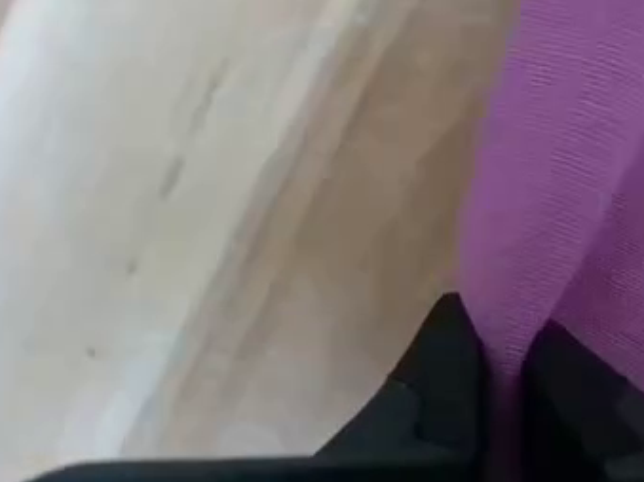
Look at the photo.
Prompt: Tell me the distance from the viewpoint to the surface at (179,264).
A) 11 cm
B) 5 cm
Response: A

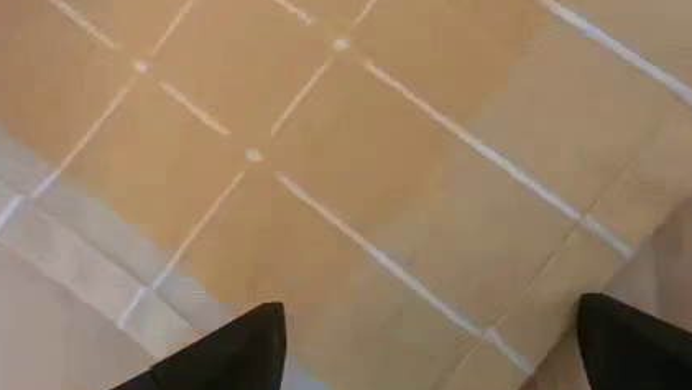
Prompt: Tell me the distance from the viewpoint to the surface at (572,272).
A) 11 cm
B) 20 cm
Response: A

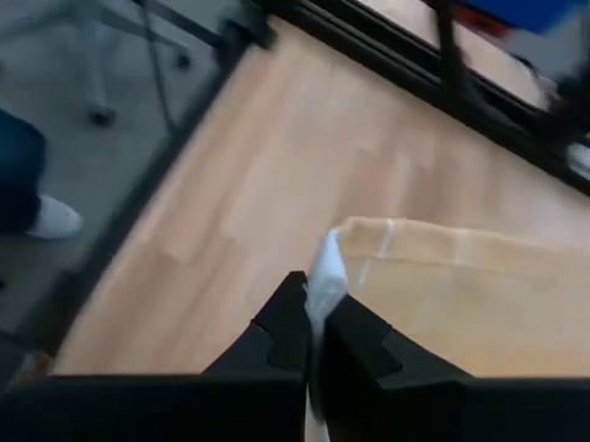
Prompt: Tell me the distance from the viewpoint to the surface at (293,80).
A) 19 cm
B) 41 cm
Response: B

